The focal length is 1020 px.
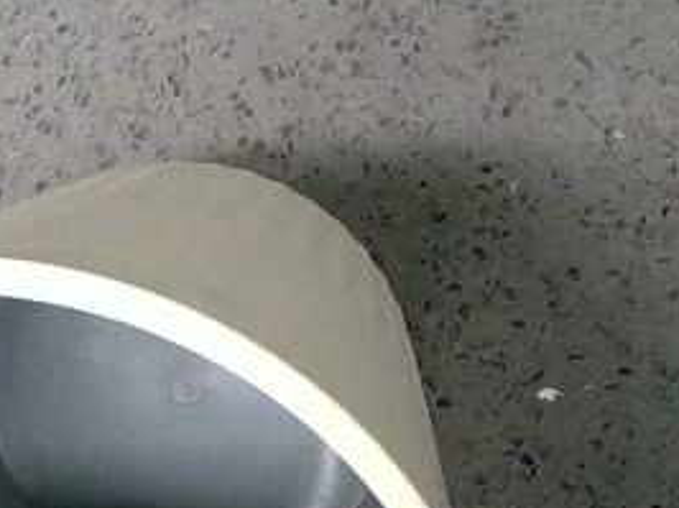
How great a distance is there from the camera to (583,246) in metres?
0.180

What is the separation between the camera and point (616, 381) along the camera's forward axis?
6.90 inches

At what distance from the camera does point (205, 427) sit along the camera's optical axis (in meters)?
0.163

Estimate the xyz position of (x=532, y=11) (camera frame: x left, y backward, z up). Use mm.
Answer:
(-35, -187, 44)

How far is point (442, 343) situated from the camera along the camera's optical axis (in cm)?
18.2

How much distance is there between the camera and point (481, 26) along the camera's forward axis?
0.189 m

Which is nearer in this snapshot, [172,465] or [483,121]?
[172,465]

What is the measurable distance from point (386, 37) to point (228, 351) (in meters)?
0.130

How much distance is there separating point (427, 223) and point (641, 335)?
0.043 meters

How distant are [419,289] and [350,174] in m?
0.025

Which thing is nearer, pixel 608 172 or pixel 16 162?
pixel 608 172

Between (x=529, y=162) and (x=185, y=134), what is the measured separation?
0.215 ft

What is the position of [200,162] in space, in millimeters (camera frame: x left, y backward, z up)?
(27, -196, 17)

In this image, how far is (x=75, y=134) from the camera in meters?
0.202

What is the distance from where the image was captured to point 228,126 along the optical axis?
0.196 m

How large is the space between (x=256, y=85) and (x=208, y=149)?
0.015 metres

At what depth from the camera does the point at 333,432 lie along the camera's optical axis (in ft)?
0.239

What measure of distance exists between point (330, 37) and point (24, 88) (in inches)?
2.48

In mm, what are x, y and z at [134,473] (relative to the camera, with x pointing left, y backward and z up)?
(34, -165, -36)

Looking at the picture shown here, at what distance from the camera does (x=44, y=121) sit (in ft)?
0.668
